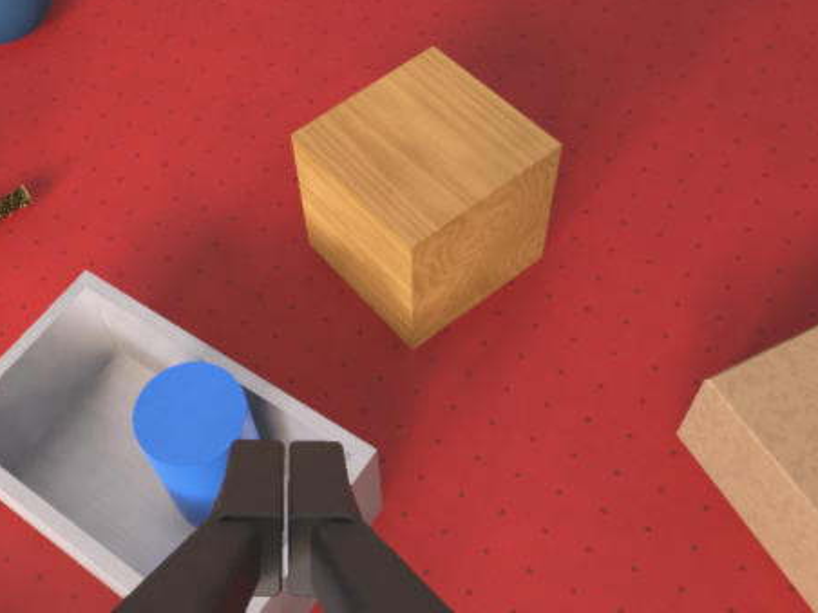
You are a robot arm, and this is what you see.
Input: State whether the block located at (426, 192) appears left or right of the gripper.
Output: right
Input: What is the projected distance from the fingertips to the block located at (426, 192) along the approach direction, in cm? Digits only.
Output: 14.5
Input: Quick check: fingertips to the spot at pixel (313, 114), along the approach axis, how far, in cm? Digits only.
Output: 26.0
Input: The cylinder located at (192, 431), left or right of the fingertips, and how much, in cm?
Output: left: 2.7
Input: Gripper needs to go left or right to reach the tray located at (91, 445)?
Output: left
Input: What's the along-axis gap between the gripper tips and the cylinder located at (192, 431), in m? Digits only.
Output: 0.103
